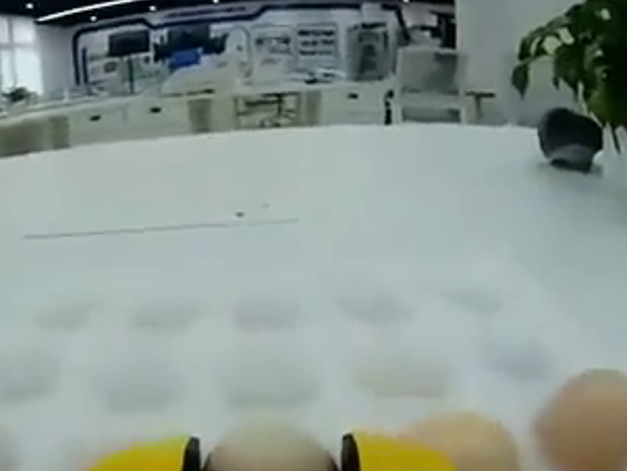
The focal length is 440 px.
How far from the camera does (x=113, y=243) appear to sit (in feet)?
1.206

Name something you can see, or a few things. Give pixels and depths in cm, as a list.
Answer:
- white tray [223,343]: 20.8 cm
- table [285,208]: 44.4 cm

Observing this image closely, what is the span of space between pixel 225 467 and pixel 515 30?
11.158 ft

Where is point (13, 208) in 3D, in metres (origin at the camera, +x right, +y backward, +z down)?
(-0.398, -0.486, -0.036)

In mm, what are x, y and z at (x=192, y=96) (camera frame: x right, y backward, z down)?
(-734, -2523, -858)

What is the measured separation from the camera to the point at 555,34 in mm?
523

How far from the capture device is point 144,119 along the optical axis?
7.957 ft

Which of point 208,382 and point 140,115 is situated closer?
point 208,382

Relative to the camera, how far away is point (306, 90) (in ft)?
8.672

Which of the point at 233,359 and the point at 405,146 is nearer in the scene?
the point at 233,359

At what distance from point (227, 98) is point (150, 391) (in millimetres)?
2716

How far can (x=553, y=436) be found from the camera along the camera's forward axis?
11.5 centimetres

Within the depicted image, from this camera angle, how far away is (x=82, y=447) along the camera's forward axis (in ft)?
0.422

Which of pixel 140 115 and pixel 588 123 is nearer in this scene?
pixel 588 123

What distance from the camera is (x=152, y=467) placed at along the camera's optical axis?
0.272 feet

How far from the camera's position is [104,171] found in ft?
2.121

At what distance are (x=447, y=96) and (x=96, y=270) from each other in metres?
2.758

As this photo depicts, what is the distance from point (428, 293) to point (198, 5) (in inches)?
232.93
